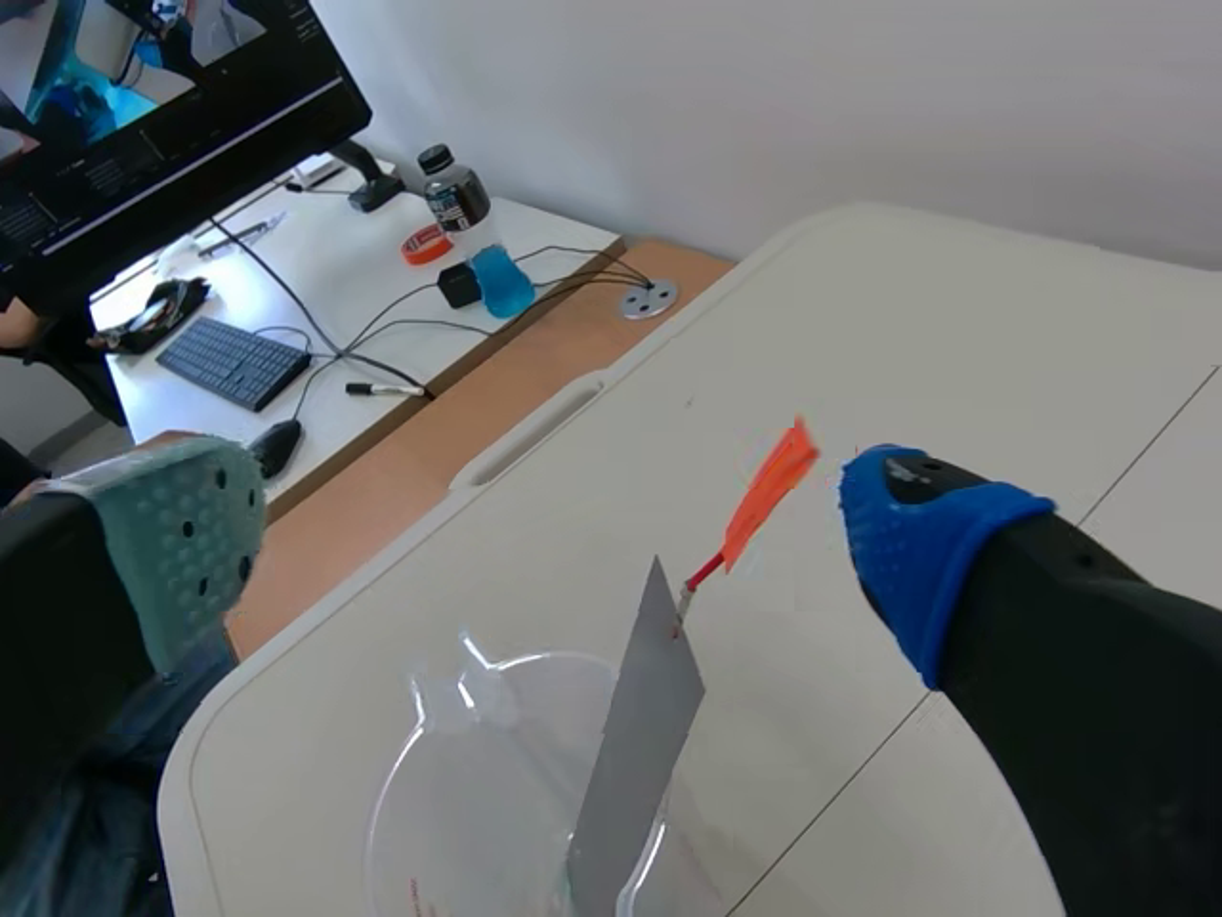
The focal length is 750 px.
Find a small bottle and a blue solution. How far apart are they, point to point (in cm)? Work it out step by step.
Small bottle: pixel (455, 195), depth ≈ 88.9 cm
Blue solution: pixel (506, 291), depth ≈ 99.9 cm
Difference in the image plane ≈ 10.2 cm
Depth difference = 99.9 - 88.9 = 11.0 cm
Straight-line distance = √(difference in the image plane² + depth difference²) = √(10.2² + 11.0²) = 15.0 cm
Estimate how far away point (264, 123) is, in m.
1.195
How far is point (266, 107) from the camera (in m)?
1.186
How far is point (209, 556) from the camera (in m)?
0.101
